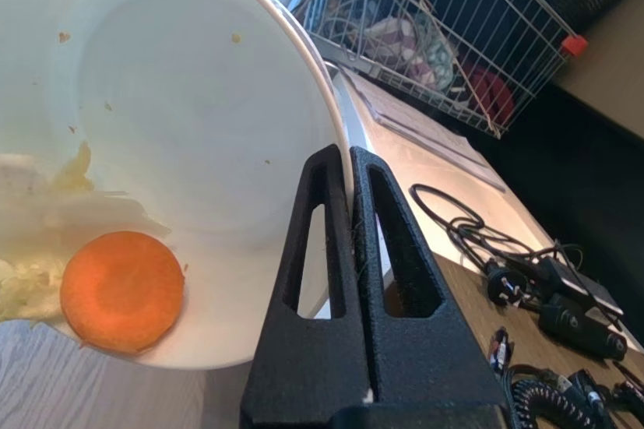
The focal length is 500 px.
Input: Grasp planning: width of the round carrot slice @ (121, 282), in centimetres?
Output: 3.7 centimetres.
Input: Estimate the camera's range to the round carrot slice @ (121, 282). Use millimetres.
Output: 162 millimetres.
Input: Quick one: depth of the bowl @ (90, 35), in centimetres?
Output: 15.1 centimetres.
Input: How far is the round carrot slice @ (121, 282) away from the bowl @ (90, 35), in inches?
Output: 3.0 inches.
